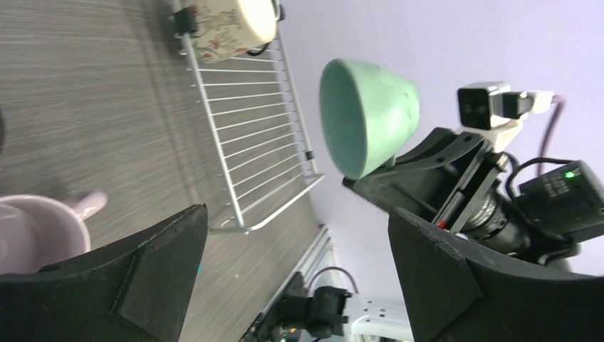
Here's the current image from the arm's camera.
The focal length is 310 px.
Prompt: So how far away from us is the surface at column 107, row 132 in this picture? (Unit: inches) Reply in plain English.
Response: The camera is separated from the surface at column 107, row 132 by 14.8 inches.

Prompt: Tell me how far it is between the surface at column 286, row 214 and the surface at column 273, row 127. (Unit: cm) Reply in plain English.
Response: As the crow flies, the surface at column 286, row 214 to the surface at column 273, row 127 is 20.7 centimetres.

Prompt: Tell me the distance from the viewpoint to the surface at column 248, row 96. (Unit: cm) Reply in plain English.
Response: The depth of the surface at column 248, row 96 is 65.2 centimetres.

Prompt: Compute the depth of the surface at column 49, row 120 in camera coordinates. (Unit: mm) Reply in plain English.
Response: The surface at column 49, row 120 has a depth from the camera of 323 millimetres.

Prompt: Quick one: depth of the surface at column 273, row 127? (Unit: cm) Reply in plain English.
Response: The camera is separated from the surface at column 273, row 127 by 72.3 centimetres.

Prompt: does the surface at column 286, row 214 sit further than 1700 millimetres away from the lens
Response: No

